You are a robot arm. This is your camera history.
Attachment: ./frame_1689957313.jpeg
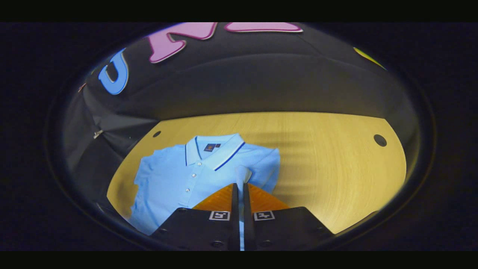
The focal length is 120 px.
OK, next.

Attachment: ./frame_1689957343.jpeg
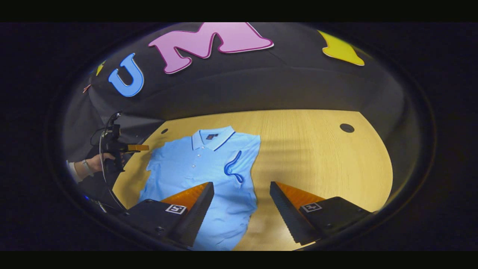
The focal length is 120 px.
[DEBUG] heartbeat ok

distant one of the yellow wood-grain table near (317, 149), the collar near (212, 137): the collar
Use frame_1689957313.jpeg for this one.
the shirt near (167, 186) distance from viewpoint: 25.2cm
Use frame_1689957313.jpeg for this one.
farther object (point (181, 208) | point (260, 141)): point (260, 141)
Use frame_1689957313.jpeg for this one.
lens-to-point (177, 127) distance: 49.9cm
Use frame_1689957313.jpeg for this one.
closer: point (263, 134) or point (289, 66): point (289, 66)
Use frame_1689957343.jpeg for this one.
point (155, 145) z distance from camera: 53.9cm
